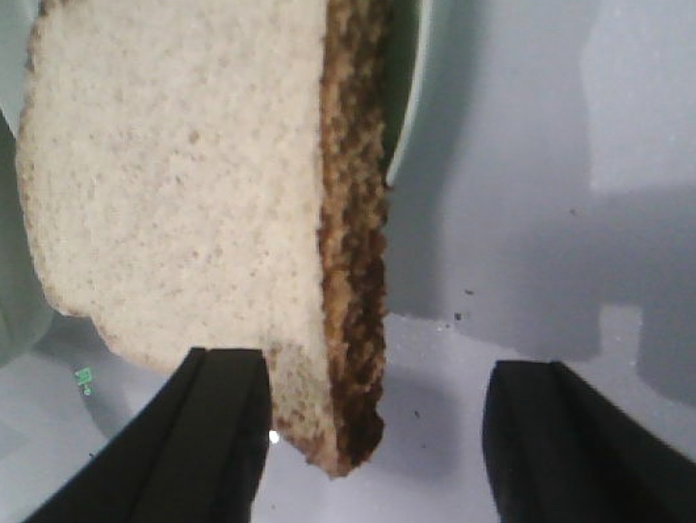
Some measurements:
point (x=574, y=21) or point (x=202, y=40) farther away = point (x=202, y=40)
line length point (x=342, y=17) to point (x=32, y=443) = 0.37 m
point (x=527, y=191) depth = 0.13 m
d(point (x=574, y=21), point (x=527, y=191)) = 0.03 m
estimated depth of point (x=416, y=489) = 0.18 m
